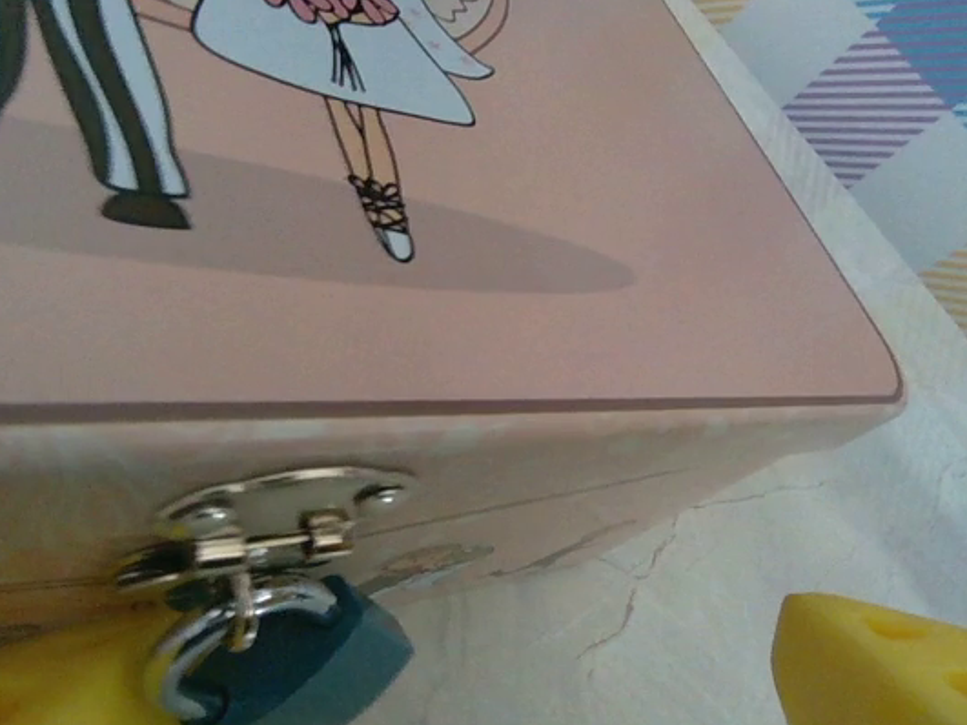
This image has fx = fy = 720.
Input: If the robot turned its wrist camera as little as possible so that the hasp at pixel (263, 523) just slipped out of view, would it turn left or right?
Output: right
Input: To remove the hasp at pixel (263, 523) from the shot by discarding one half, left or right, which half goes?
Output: left
